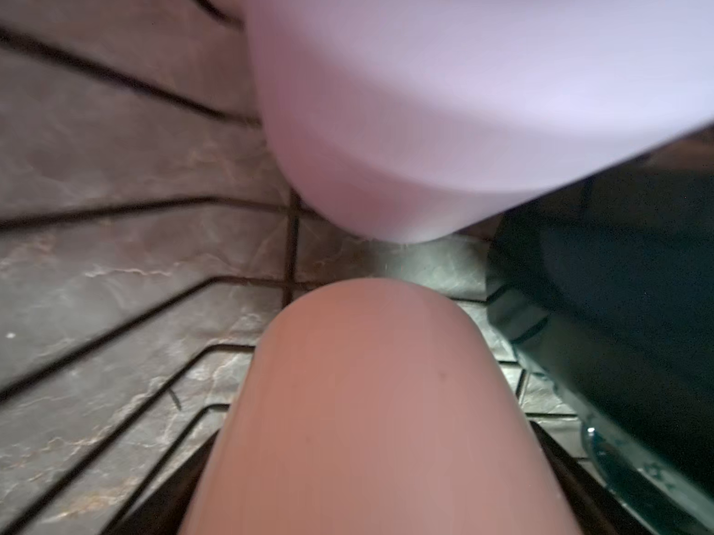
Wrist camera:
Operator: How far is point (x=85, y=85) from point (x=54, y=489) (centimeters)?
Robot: ~16.7 centimetres.
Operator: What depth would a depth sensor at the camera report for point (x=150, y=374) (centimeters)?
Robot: ~14.3 centimetres.
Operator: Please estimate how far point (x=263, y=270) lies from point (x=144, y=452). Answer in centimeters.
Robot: ~10.2 centimetres.
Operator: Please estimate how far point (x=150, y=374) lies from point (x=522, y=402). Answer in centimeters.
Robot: ~19.0 centimetres.
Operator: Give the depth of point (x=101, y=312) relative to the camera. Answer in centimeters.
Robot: ~13.3 centimetres.
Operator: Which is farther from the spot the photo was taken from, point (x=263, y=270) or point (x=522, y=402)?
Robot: Point (x=522, y=402).
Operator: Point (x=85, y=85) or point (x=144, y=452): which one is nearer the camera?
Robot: Point (x=85, y=85).
